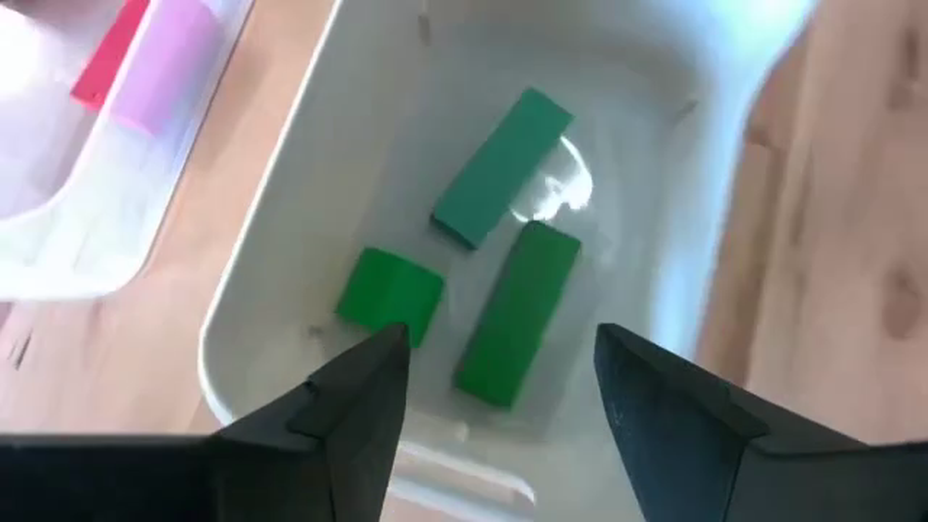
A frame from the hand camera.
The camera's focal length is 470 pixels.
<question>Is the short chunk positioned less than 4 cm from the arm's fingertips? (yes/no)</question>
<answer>no</answer>
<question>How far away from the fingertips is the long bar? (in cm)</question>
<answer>10.9 cm</answer>
